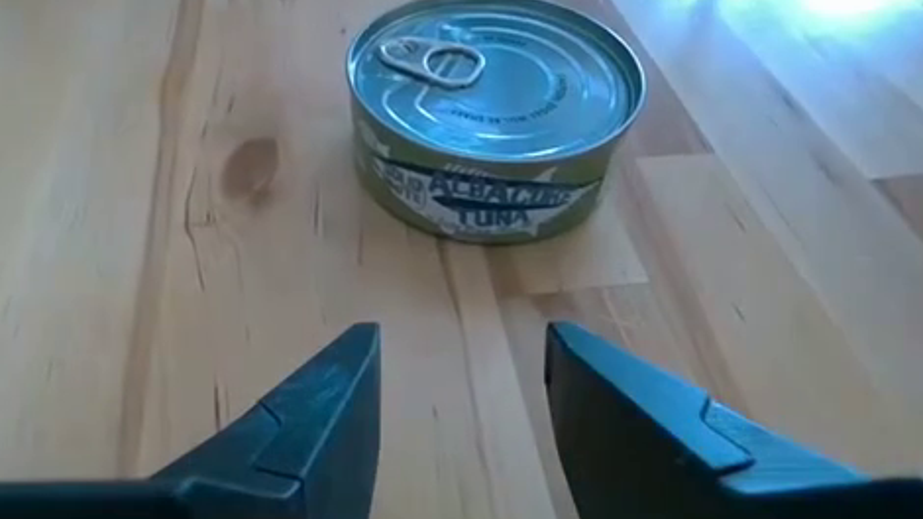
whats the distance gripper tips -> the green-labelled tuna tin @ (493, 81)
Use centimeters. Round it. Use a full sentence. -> Right now, the green-labelled tuna tin @ (493, 81) is 10 centimeters from the gripper tips.
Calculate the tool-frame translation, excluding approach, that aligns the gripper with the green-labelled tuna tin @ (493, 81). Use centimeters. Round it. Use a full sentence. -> The in-plane displacement from the gripper axis to the green-labelled tuna tin @ (493, 81) amounts to 1 centimeter to the right and 3 centimeters up.
